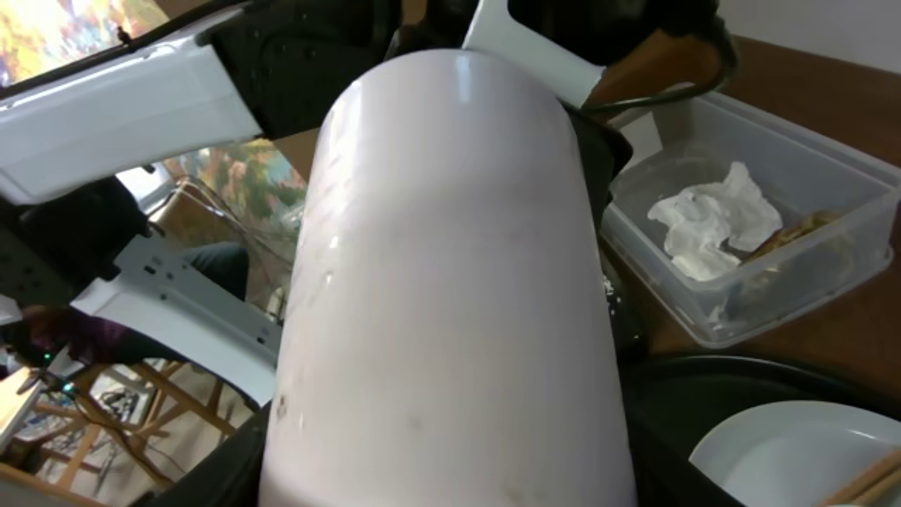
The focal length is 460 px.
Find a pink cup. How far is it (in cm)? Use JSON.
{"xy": [451, 282], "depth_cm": 7.1}
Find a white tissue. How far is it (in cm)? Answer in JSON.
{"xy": [711, 218], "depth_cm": 49.3}
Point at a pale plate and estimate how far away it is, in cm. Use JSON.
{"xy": [803, 451], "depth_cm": 34.8}
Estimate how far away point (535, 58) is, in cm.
15.3
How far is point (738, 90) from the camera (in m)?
0.698
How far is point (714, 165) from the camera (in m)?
0.603
